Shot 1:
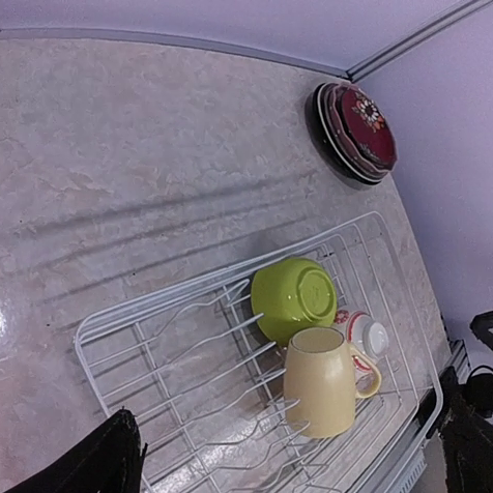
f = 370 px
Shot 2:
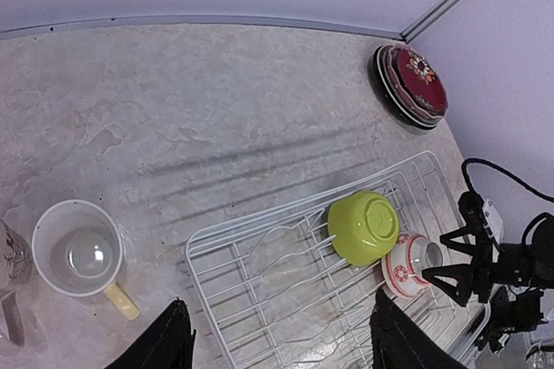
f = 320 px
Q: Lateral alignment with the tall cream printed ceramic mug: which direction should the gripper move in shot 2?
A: left
